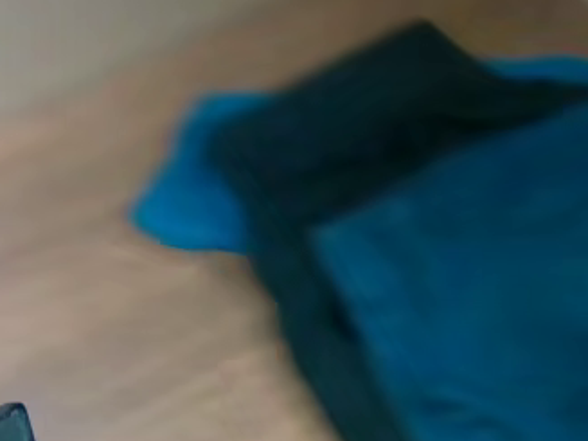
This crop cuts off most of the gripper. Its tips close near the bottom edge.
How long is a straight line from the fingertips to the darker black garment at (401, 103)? About 11.8 in.
